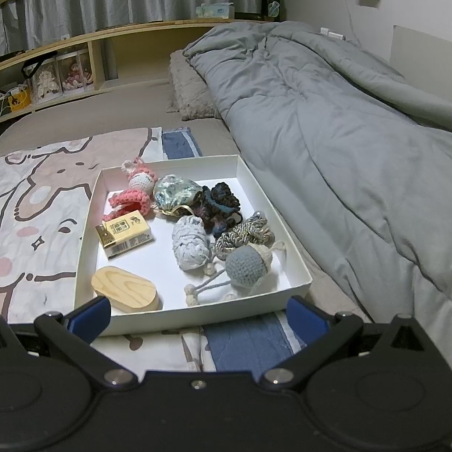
<question>I need the width of the yellow box at pixel x=120, y=235. Tell me briefly.</question>
<answer>Around 7.3 centimeters across.</answer>
<question>how far between the pink crochet doll at pixel x=143, y=178 and the yellow box at pixel x=120, y=235
Tell me briefly.</question>
<answer>I'd say 12.1 centimeters.</answer>
<question>Could you check which is nearer to the camera, the yellow box at pixel x=120, y=235 or the cartoon-print blanket at pixel x=4, y=229? Tell me briefly.</question>
<answer>The closer one is the yellow box.</answer>
